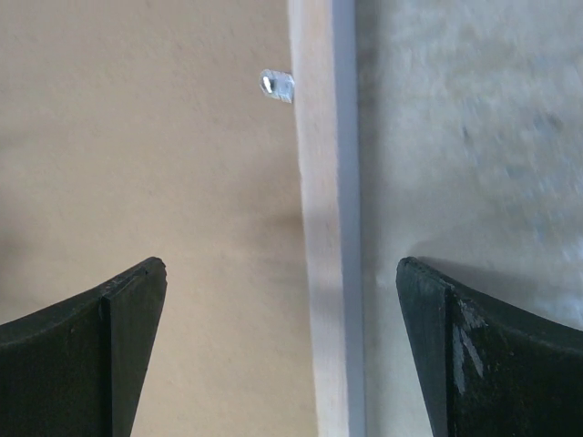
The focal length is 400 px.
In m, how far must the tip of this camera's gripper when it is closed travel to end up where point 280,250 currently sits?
0.027

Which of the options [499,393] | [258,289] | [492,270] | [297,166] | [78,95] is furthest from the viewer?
[78,95]

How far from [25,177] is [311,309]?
0.707ft

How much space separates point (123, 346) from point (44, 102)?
0.611ft

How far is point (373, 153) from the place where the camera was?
14.4cm

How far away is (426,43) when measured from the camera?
12.8 cm

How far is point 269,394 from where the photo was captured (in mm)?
207

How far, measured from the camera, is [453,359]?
0.333 feet

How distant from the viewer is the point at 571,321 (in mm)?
131

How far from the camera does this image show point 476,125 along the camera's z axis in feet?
0.421

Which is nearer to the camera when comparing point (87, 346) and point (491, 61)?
point (87, 346)

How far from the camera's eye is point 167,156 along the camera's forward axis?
194 millimetres

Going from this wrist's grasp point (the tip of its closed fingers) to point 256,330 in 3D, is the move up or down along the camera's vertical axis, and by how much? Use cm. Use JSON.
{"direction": "down", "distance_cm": 3.8}

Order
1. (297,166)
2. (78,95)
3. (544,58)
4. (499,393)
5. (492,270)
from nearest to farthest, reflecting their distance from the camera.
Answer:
(499,393) → (544,58) → (492,270) → (297,166) → (78,95)

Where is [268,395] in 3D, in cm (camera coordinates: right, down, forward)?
(-1.2, 9.4, 20.8)

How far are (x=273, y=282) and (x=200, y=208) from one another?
0.051 m

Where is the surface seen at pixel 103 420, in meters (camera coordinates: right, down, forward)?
(-0.047, 0.051, 0.097)

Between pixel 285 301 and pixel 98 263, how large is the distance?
5.37 inches

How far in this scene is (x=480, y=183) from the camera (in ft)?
0.434

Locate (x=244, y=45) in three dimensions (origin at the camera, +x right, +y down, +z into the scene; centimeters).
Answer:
(-1.9, -6.8, 15.6)

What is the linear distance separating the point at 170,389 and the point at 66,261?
11.1cm

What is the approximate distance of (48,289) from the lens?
287 millimetres

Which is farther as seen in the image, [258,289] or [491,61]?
[258,289]

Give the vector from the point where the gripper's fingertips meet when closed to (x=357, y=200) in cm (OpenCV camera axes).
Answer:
(2.9, -2.4, 0.2)

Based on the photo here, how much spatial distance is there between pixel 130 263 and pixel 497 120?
20.2 cm

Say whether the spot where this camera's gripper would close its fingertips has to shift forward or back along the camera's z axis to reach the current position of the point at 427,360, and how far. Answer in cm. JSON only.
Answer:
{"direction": "back", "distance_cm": 3.0}

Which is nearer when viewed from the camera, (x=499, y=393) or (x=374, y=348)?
(x=499, y=393)
